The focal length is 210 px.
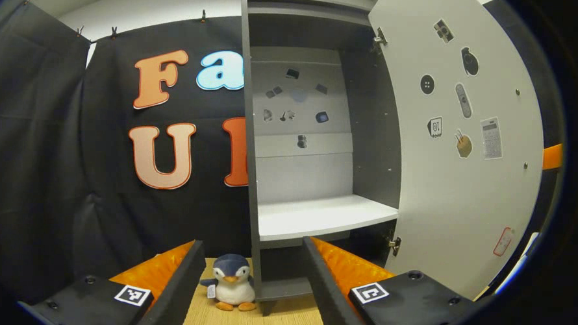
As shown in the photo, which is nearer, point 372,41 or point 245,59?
point 245,59

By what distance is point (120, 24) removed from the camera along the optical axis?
0.666 metres

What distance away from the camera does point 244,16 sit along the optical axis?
1.191 feet

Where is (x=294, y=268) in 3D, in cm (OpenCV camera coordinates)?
(3.3, 37.2, 57.0)

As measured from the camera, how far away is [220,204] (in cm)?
83.4

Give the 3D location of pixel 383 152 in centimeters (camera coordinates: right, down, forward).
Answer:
(27.9, -2.9, 56.5)

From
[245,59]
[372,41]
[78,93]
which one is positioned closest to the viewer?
[245,59]

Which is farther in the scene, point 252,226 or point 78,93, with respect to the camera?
point 78,93

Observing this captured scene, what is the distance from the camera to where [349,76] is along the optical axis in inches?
27.24

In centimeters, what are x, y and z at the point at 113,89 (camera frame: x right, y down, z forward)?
(-86.1, -40.7, 69.6)

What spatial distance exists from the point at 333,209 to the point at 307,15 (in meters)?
0.612

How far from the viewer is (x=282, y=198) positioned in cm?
70.5

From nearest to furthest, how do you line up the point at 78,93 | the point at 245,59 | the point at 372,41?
1. the point at 245,59
2. the point at 372,41
3. the point at 78,93

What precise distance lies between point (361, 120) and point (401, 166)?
268mm

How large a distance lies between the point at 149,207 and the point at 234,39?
105.6 cm

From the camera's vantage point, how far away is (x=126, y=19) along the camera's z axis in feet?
2.215

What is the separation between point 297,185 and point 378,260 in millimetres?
410

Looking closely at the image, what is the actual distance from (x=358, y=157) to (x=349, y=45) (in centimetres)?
46.5

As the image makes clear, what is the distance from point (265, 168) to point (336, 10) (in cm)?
62.5

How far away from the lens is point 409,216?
1.408 ft

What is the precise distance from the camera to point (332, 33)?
0.554 m

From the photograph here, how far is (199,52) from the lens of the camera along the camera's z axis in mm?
825
